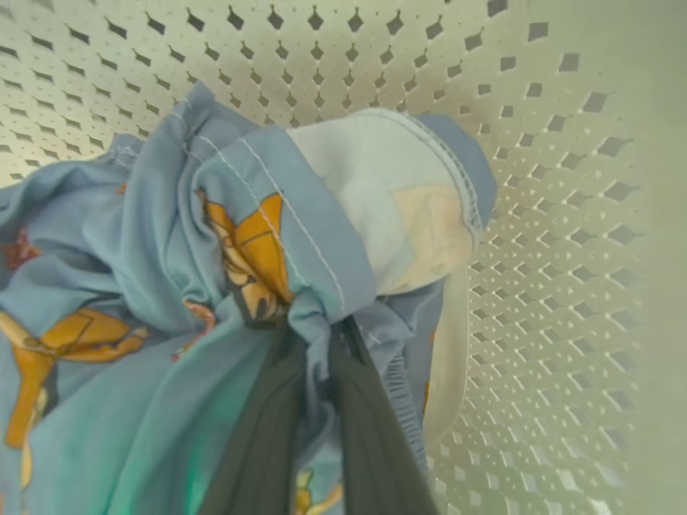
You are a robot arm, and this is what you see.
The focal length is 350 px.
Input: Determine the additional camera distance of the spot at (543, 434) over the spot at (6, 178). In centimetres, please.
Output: 6.9
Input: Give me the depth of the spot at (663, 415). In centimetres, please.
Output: 20.0
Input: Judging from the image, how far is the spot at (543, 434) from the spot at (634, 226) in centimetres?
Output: 12.4
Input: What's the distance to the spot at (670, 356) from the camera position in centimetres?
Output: 19.6
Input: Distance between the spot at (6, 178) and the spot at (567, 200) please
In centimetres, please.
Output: 25.6
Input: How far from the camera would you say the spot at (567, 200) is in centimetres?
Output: 18.0
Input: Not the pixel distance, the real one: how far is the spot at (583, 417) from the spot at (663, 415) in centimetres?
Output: 4.7
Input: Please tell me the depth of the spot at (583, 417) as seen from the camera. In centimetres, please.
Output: 20.1
